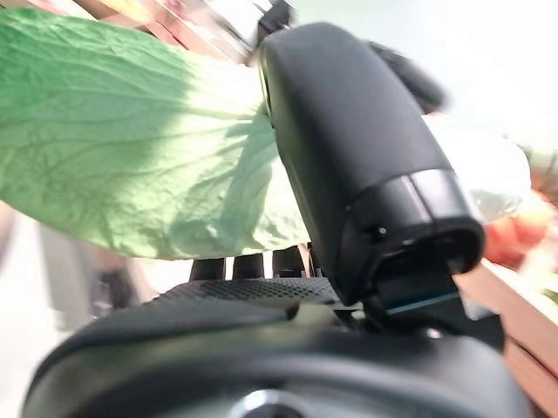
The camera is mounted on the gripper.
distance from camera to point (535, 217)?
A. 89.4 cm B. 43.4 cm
B. 43.4 cm
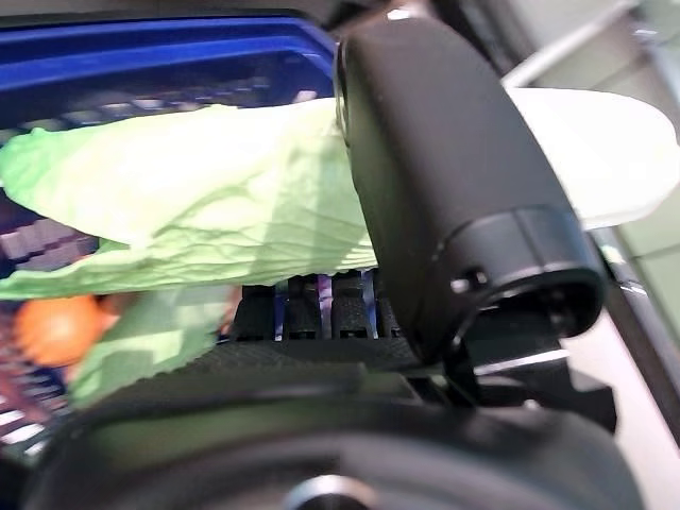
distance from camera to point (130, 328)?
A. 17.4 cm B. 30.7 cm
B. 30.7 cm
